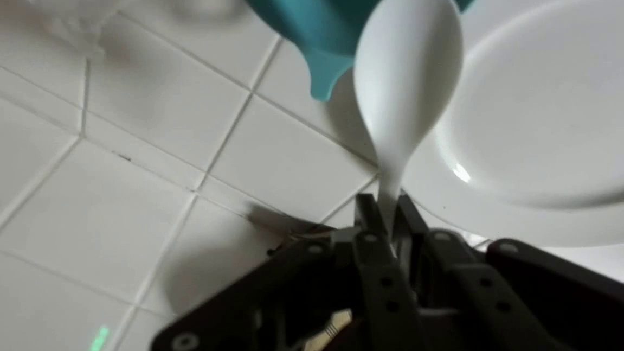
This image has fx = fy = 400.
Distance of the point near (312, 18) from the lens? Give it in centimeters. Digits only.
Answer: 16.7
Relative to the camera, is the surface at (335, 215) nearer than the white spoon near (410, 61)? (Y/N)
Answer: N
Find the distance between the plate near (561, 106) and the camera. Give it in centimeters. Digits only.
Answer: 21.2
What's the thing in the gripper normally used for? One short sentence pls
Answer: It's a spoon, normally used for eating, stirring or scooping food.
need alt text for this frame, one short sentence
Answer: A black robot gripper holds a white spoon over a tiled surface beside a white plate and a teal object.
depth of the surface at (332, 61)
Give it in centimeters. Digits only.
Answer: 16.7
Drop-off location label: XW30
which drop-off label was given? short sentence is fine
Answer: The drop-off label is XW30.
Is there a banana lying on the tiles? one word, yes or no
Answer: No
